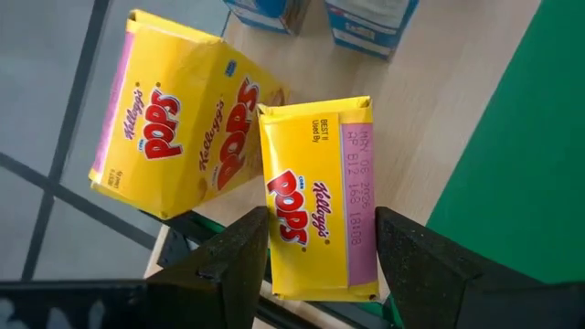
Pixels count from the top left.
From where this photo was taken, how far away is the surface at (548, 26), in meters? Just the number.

0.307

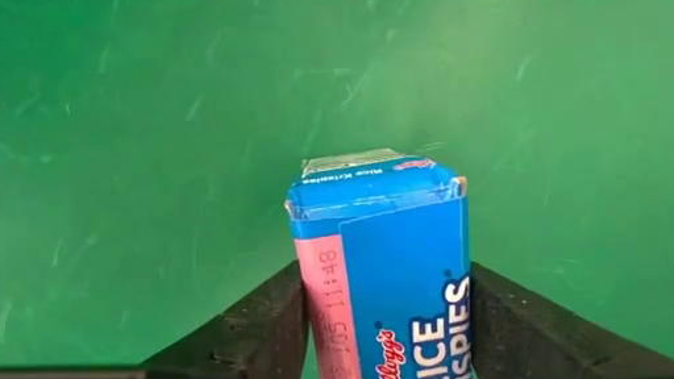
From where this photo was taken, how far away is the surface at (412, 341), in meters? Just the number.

0.088

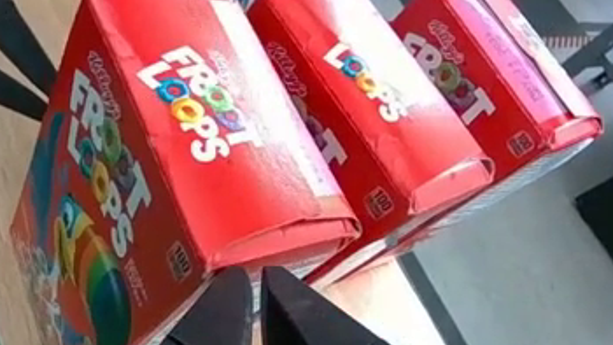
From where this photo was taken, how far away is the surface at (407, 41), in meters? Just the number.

0.226

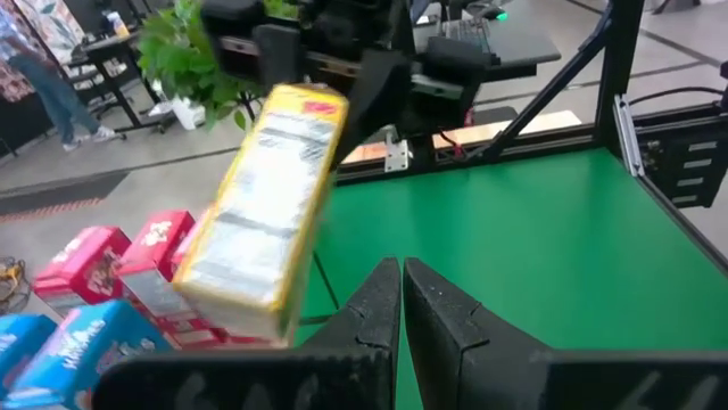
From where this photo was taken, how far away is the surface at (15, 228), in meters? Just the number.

2.938

